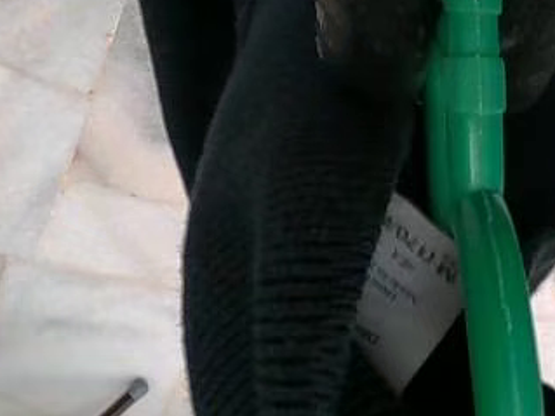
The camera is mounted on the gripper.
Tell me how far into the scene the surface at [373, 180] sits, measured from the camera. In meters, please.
0.082 m
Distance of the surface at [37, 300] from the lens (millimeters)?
1058 mm
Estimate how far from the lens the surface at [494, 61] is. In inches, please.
2.4 in
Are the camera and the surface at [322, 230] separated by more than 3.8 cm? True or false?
true
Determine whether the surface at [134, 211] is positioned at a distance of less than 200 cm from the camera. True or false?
true
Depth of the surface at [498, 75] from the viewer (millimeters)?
61 mm
